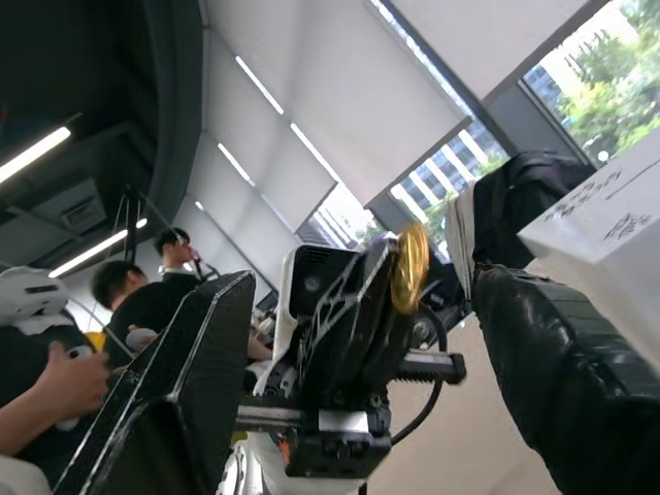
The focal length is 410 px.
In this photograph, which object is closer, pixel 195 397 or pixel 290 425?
pixel 195 397

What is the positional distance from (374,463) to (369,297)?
0.07 meters

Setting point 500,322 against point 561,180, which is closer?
point 500,322

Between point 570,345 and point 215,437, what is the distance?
0.193 ft

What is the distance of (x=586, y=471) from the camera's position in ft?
0.20

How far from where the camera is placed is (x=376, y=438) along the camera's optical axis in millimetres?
134

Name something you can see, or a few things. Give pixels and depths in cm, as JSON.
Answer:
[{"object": "coin", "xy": [414, 267], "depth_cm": 9.1}]

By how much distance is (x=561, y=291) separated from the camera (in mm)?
75

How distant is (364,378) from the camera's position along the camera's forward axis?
122mm

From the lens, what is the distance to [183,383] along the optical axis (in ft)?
0.20

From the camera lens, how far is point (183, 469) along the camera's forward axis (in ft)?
0.20

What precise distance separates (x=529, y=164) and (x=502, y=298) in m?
0.93

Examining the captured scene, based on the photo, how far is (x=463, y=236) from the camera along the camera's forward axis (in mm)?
957

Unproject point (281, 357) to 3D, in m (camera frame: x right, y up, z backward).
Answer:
(-0.015, -0.040, -0.153)

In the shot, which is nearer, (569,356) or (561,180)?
(569,356)

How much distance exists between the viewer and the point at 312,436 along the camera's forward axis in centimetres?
13.0

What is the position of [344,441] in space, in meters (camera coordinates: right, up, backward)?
(0.007, -0.061, -0.131)
